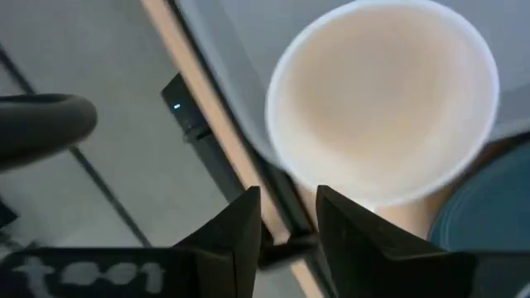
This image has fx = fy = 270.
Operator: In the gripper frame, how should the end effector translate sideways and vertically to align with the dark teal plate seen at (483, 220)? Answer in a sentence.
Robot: The alignment correction needed for the dark teal plate seen at (483, 220) in the gripper's own frame is 14.9 centimetres to the right and 5.9 centimetres down.
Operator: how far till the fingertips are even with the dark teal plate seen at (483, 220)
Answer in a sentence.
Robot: Ignoring sideways offset, the dark teal plate seen at (483, 220) is ahead of the fingertips along the approach axis by 7.0 centimetres.
